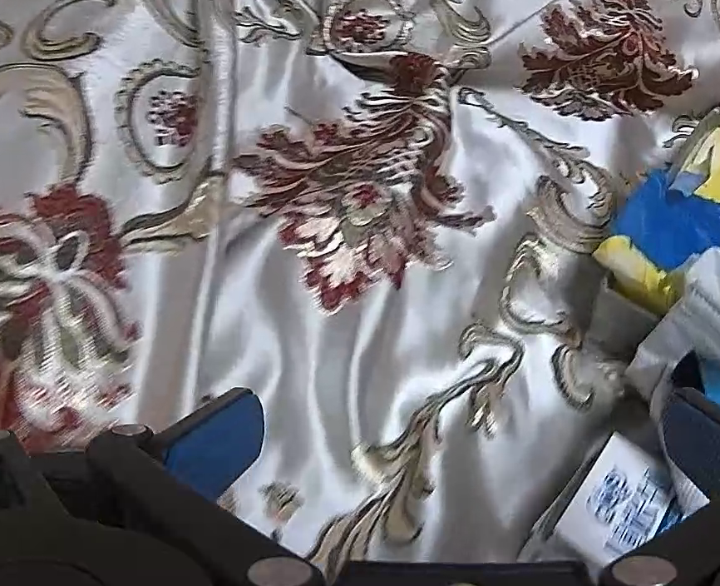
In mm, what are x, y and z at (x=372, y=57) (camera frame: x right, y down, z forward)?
(4, -141, 356)

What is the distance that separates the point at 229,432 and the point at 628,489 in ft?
0.46

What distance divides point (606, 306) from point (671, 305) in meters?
0.03

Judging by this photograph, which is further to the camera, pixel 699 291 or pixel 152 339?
pixel 699 291

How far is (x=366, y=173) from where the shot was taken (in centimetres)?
25.6

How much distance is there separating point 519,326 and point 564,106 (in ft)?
0.78

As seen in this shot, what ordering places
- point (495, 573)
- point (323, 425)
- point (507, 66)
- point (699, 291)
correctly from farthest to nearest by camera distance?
point (507, 66)
point (699, 291)
point (323, 425)
point (495, 573)

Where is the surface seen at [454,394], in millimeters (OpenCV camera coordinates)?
(33, 36, 218)

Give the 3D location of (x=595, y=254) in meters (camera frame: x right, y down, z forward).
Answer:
(0.107, -0.017, 0.269)

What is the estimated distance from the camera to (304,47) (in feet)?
1.22

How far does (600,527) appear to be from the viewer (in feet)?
0.59

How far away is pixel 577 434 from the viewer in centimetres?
21.8

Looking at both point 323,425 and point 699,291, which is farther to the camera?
point 699,291

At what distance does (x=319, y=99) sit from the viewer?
344 millimetres

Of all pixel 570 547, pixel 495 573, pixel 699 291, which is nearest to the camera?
pixel 495 573

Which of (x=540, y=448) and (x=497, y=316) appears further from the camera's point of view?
(x=497, y=316)

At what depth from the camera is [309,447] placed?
196 millimetres

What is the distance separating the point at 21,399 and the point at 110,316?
0.04 m

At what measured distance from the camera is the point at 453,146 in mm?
355

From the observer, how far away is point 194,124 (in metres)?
0.24

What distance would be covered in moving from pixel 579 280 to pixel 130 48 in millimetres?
243

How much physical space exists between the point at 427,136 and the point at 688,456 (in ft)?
0.65

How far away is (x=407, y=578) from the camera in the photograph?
6.5 centimetres
